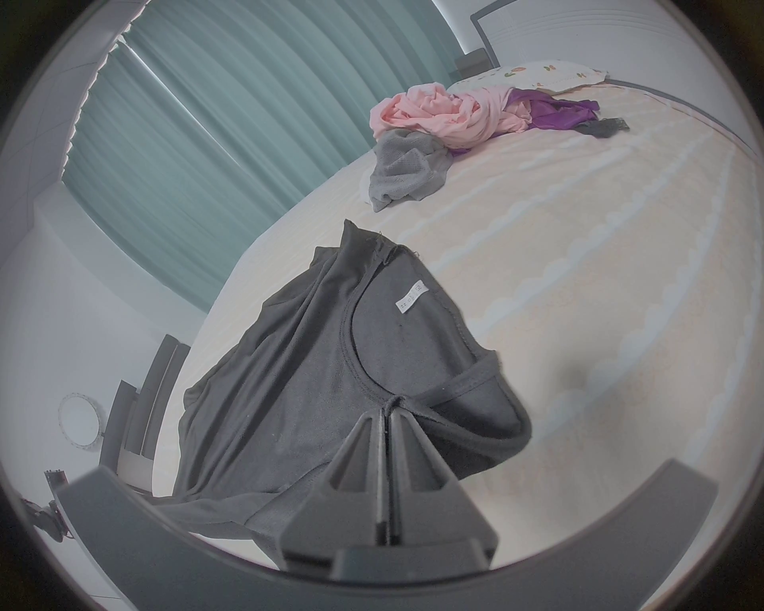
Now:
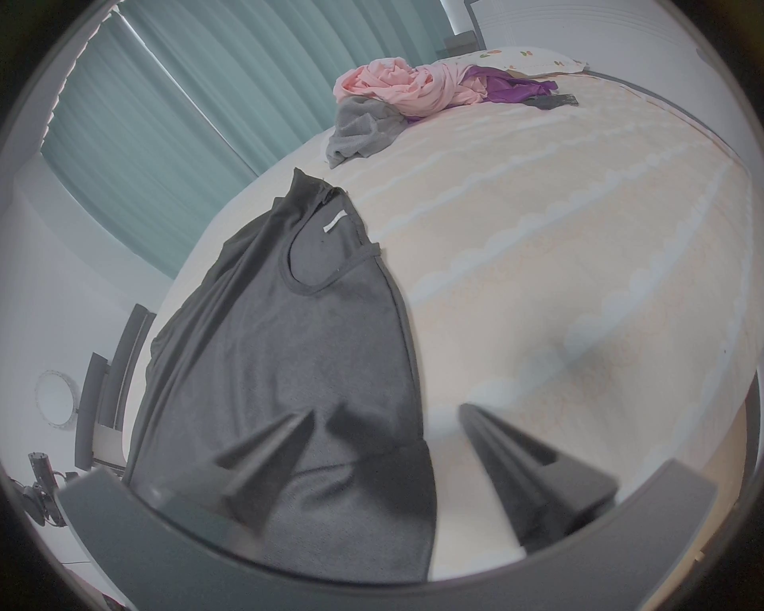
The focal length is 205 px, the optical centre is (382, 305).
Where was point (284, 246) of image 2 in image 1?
[343, 320]
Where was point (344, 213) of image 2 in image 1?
[423, 286]
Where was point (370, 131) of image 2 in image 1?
[421, 169]
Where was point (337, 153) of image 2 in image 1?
[385, 196]
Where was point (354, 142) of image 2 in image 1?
[404, 183]
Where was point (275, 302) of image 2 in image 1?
[349, 406]
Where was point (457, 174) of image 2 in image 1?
[555, 239]
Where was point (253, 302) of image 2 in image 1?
[314, 396]
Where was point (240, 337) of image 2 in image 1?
[304, 442]
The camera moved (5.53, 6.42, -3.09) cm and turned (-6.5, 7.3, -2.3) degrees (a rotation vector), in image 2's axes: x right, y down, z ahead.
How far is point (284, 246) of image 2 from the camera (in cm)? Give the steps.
In image 1: (343, 320)
Lens distortion: too large to triangulate
Depth by eye ≈ 23.8 cm
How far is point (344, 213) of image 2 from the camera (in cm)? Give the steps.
In image 1: (423, 286)
Lens distortion: small
Corrected for the turn = (423, 286) rotated by (6.5, -7.3, 2.3) degrees = (398, 264)
Disparity in x = 398 - 344 = 54 px
Pixels from centre = 398 - 382 = 16 px
Depth = (focal length * move right - pixels from centre * move ahead) / disparity = (205 * 5.53 - 16 * (-3.09)) / 54 = (1133.65 - (-49.44)) / 54 = 1183.09 / 54 = 21.9 cm
